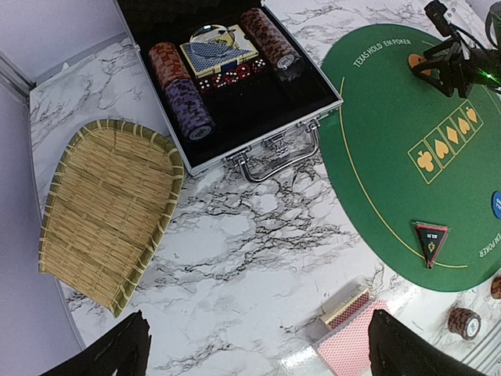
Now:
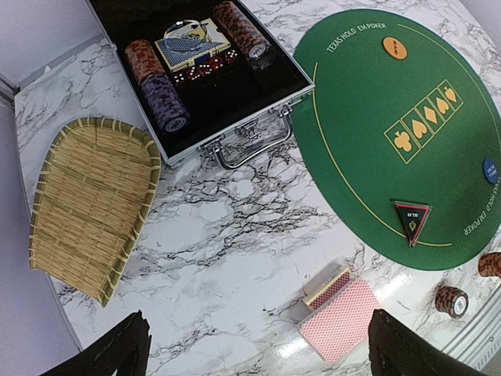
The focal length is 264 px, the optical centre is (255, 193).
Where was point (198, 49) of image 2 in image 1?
[225, 56]
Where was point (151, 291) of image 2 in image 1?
[166, 303]
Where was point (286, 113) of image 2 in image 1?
[313, 127]
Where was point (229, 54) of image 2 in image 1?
[257, 63]
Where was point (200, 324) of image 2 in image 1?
[215, 339]
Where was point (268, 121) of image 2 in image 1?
[294, 135]
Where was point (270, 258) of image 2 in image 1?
[290, 275]
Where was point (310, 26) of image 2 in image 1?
[337, 38]
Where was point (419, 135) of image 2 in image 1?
[441, 156]
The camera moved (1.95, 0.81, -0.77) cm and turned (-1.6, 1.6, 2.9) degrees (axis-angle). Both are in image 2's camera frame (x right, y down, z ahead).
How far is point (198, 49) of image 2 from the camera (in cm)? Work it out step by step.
Same point in image 1: (225, 56)
Lens distortion: too large to triangulate
Depth by eye: about 31.4 cm
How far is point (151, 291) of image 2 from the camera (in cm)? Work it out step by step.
Same point in image 1: (166, 303)
Lens distortion: too large to triangulate
Depth by eye: about 28.3 cm
